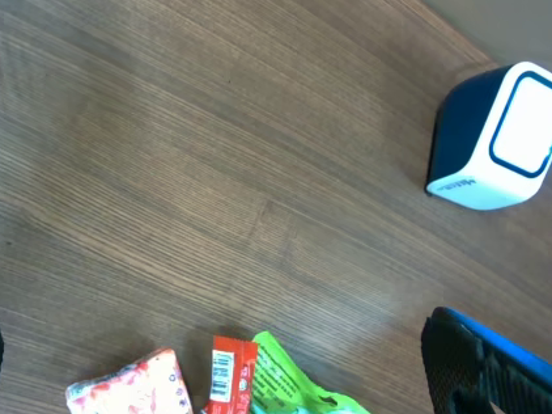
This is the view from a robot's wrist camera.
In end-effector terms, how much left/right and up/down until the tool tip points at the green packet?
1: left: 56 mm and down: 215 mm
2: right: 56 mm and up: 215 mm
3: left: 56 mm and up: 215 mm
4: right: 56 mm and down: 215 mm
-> 4
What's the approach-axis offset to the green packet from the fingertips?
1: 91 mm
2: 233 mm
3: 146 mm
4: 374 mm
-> 3
